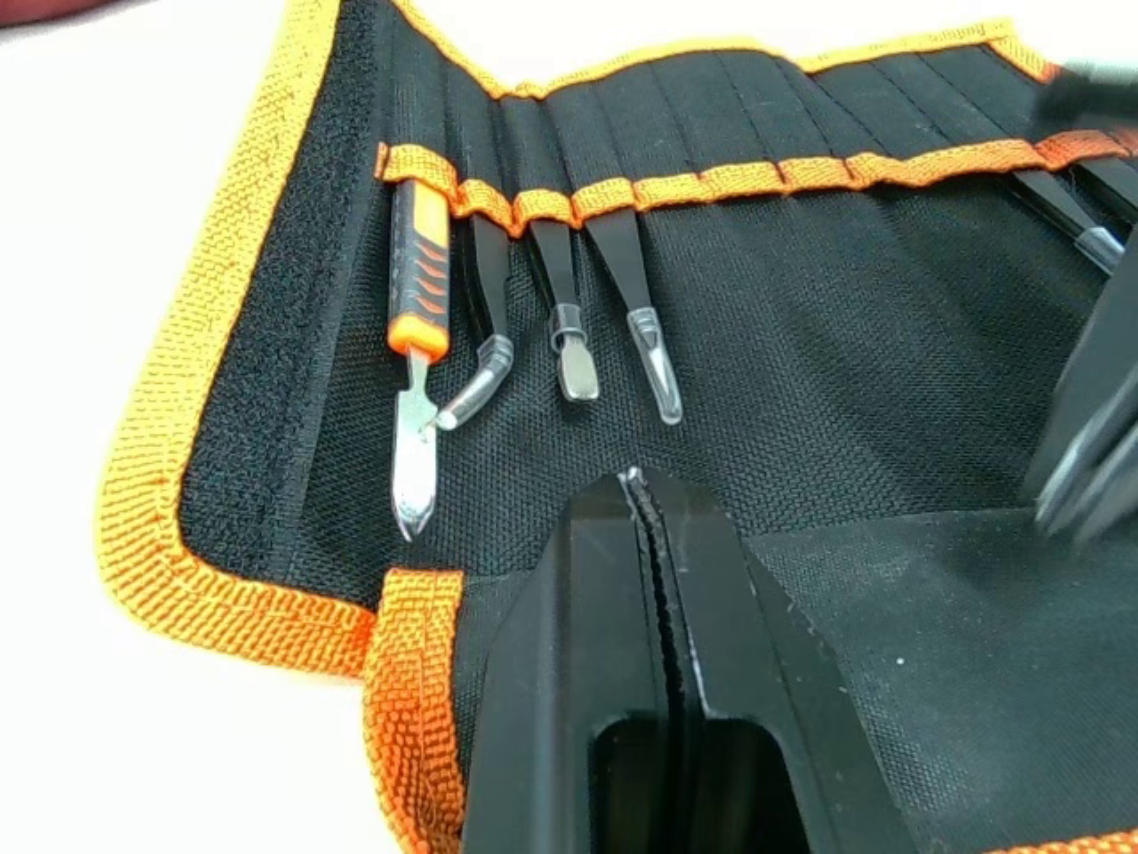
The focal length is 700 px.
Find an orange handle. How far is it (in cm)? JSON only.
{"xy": [416, 315], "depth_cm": 12.2}
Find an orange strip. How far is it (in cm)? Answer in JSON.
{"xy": [409, 712], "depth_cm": 8.3}
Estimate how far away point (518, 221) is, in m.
0.153
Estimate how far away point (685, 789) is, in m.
0.061
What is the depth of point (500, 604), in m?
0.092
